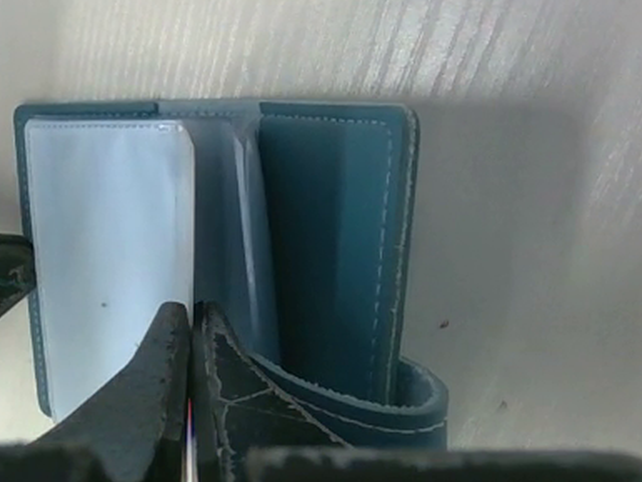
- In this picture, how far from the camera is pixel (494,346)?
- 162 millimeters
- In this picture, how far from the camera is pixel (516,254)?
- 157 millimeters
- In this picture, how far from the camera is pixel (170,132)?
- 170 millimeters
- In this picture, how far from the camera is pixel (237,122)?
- 171 millimeters
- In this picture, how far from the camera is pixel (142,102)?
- 190 millimeters
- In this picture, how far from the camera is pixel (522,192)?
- 154 millimeters
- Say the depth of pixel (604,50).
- 142 millimeters
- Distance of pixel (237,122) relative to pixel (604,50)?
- 77 millimeters
